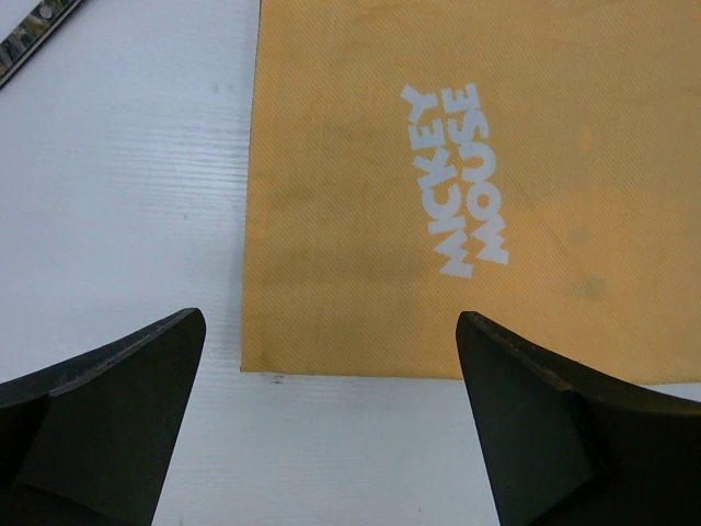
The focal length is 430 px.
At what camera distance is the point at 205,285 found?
26.8 cm

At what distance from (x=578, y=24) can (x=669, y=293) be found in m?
0.20

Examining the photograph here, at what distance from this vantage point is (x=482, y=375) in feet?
0.40

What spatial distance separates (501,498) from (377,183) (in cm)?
19.9

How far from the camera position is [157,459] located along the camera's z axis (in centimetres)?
11.4

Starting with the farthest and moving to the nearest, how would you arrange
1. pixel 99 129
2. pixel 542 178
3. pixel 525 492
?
pixel 542 178 > pixel 99 129 > pixel 525 492

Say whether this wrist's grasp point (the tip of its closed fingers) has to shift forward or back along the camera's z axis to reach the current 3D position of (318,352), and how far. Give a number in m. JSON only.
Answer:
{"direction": "forward", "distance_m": 0.126}

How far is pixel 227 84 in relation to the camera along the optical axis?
258 millimetres

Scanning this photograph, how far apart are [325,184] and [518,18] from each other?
16.6 cm

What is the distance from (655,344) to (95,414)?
35.5cm

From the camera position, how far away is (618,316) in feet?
0.99

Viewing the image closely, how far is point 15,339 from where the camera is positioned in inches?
10.08

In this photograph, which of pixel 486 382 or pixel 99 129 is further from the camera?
pixel 99 129

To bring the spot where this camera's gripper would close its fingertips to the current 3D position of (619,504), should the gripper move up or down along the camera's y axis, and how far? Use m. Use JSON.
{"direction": "down", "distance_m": 0.020}

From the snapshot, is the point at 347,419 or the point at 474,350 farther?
the point at 347,419

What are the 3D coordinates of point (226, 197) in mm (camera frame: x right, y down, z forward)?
(-74, -45, 264)

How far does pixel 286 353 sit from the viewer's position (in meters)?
0.27

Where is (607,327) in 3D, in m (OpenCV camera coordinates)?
(0.186, 0.041, 0.302)

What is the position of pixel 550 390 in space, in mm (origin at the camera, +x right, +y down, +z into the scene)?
(39, 23, 82)

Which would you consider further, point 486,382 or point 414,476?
point 414,476

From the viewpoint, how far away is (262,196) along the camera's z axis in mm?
264

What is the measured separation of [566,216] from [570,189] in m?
0.02

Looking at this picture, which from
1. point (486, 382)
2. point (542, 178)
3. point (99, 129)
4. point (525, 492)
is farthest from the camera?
point (542, 178)

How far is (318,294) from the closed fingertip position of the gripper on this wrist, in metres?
0.12

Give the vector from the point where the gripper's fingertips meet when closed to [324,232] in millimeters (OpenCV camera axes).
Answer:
(-8, -40, 121)

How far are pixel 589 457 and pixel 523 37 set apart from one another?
284 mm

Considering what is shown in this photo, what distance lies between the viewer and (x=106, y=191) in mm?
255
